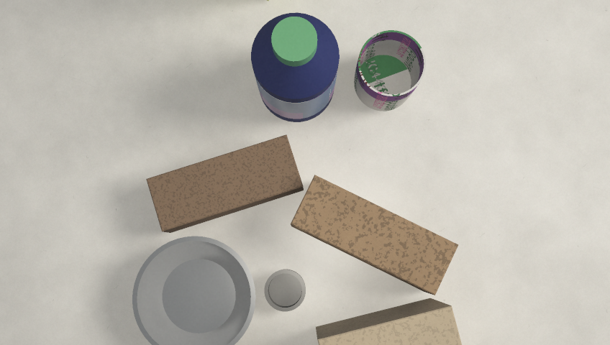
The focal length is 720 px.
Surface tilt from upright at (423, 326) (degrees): 90°
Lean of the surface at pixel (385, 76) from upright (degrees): 90°
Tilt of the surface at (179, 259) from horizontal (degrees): 54°
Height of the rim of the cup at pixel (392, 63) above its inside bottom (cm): 6 cm
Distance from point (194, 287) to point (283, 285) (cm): 7 cm
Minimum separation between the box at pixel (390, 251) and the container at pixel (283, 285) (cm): 3 cm
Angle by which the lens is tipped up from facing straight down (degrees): 6°
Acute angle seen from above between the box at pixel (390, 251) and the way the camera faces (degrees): 64°
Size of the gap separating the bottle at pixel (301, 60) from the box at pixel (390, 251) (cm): 5 cm
